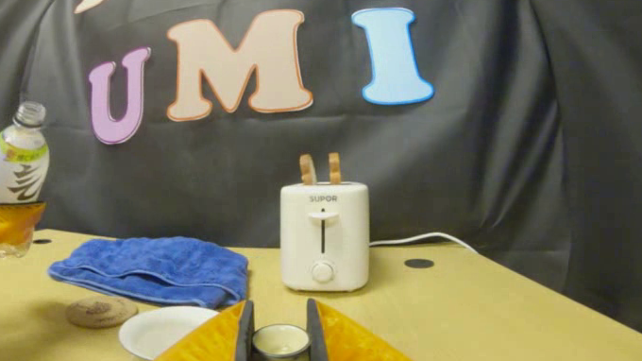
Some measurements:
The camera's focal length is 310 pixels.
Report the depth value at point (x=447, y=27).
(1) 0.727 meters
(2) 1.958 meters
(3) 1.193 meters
(1) 0.727 meters
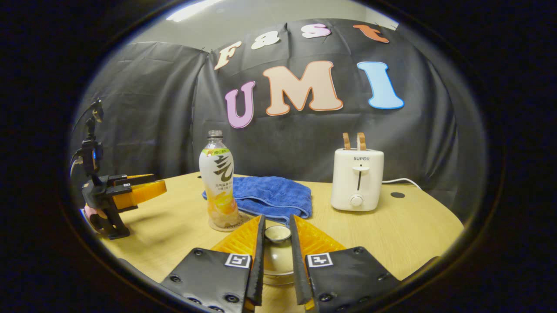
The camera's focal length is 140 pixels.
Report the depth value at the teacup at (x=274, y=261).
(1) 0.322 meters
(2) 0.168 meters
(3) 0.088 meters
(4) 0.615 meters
(3) 0.088 meters
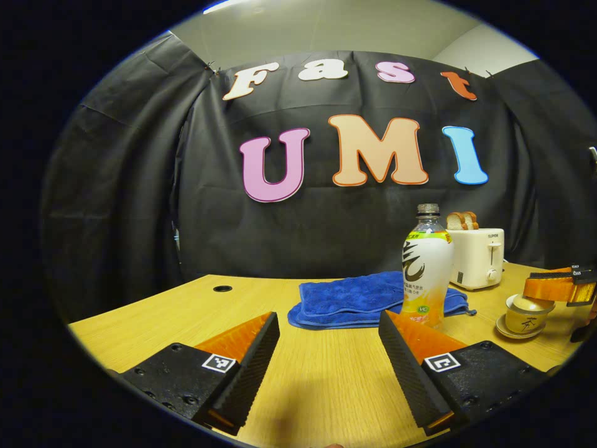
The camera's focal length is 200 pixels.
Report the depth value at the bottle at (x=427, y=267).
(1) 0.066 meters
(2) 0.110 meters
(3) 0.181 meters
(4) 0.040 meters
(3) 0.181 meters
